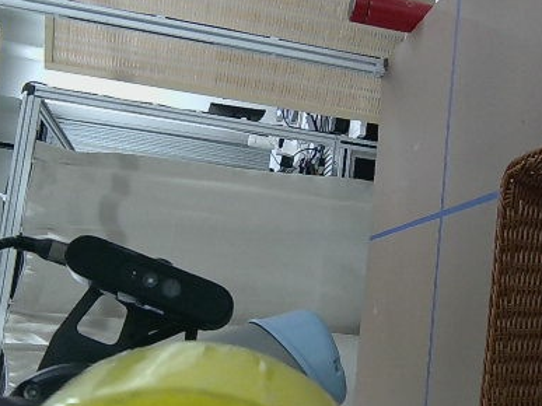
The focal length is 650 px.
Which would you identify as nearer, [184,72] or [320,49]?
[320,49]

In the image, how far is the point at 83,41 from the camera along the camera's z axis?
180.6cm

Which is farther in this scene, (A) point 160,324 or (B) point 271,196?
(B) point 271,196

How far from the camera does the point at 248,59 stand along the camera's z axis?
1864mm

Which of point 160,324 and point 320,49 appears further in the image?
point 320,49

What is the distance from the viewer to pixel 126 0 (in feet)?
5.924

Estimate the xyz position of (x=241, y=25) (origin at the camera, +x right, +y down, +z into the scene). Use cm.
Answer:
(-8.0, -49.3, 184.1)

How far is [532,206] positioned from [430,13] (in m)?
0.650

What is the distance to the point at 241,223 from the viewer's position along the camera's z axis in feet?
6.165

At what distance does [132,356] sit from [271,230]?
175.8 centimetres

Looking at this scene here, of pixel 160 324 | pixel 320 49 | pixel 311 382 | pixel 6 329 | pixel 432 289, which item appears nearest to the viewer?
pixel 311 382

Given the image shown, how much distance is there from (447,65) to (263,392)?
3.399 ft

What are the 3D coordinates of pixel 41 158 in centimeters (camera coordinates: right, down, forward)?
(-63.5, -12.1, 183.8)

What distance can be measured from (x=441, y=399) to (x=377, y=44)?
121.9 centimetres

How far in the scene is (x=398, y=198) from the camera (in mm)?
1230

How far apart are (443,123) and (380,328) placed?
41.3 centimetres

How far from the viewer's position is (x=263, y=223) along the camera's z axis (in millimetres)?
1889

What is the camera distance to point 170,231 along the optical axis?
1840 mm

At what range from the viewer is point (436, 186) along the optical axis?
3.411 ft

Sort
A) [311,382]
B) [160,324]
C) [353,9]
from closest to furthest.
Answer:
1. [311,382]
2. [160,324]
3. [353,9]

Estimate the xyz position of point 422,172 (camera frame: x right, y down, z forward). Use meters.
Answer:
(0.263, -0.052, 1.117)

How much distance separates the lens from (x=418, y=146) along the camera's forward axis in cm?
115.5

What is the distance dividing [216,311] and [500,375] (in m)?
0.411
